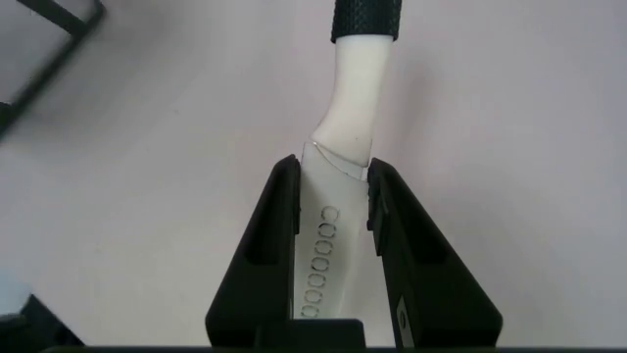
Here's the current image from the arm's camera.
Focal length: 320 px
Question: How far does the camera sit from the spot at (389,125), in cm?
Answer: 21.0cm.

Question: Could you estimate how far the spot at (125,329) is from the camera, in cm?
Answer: 21.3cm.

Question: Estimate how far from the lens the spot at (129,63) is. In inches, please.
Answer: 8.9in.

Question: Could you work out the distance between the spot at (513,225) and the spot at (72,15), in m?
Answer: 0.326m.

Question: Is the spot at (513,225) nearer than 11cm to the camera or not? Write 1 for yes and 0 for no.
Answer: 0

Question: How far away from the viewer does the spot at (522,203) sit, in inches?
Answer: 7.9in.

